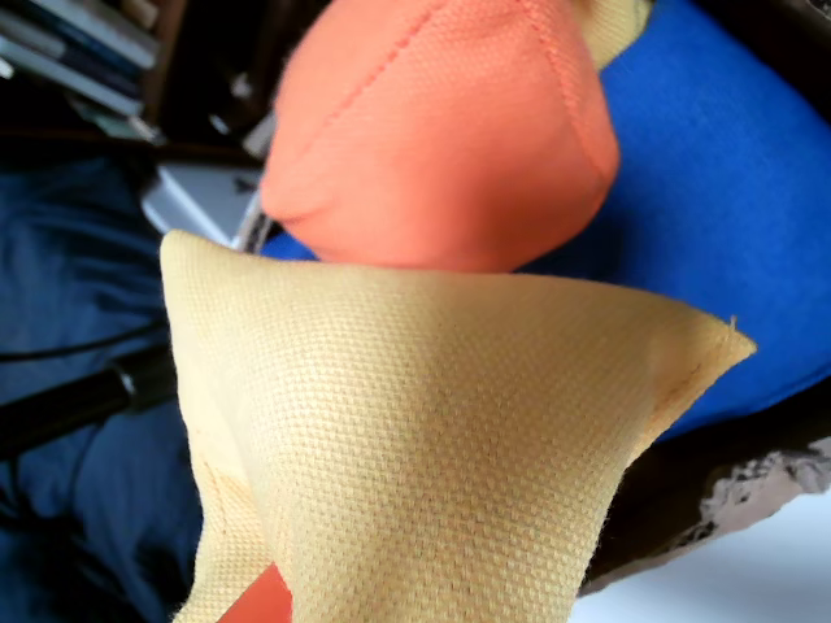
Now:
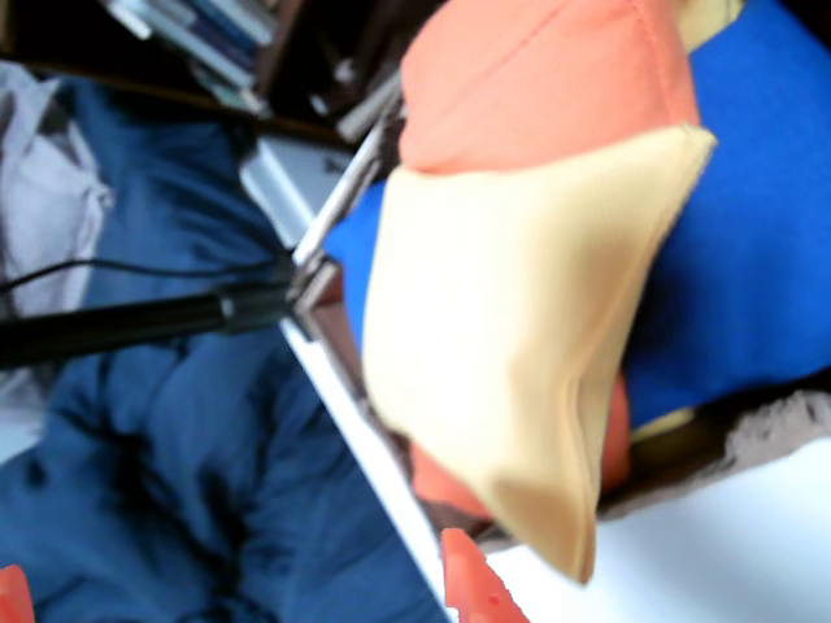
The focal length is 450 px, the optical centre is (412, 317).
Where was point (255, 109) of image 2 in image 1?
[148, 137]
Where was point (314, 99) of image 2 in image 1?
[214, 119]
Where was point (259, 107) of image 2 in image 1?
[152, 134]
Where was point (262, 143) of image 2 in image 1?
[163, 171]
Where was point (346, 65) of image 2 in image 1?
[241, 80]
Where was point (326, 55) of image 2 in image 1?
[221, 71]
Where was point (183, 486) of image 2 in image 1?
[124, 567]
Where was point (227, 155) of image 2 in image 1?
[124, 187]
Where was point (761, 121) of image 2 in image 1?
[694, 142]
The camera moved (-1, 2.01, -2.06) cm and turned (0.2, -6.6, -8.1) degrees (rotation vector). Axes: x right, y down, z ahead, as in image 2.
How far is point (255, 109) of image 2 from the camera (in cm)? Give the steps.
In image 1: (148, 137)
Lens distortion: small
Corrected for the turn = (148, 137) rotated by (-0.2, 6.6, 8.1) degrees = (239, 119)
Shift in x = 239 − 255 = -16 px
Pixels from centre = 239 − 412 = -173 px
Depth = (focal length × move right − pixels from centre × move ahead) / shift = (450 × (-1) − (-173) × (-2.06)) / (-16) = (-450 − 356.38) / (-16) = -806.38 / (-16) = 50.4 cm
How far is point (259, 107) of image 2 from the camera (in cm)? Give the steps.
In image 1: (152, 134)
Lens distortion: small
Corrected for the turn = (152, 134) rotated by (-0.2, 6.6, 8.1) degrees = (243, 116)
Shift in x = 243 − 259 = -16 px
Pixels from centre = 243 − 412 = -169 px
Depth = (focal length × move right − pixels from centre × move ahead) / shift = (450 × (-1) − (-169) × (-2.06)) / (-16) = (-450 − 348.14) / (-16) = -798.14 / (-16) = 49.9 cm
